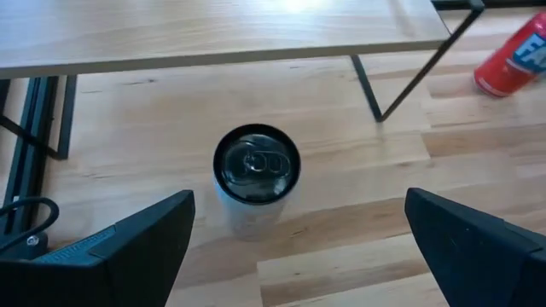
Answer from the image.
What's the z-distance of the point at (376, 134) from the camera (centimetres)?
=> approximately 37.3 cm
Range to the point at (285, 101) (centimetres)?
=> approximately 37.9 cm
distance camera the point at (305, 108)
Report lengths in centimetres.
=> approximately 37.8 cm
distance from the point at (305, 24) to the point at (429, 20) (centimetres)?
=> approximately 12.0 cm
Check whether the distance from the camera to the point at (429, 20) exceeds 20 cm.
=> yes
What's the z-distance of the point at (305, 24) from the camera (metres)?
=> approximately 0.236 m
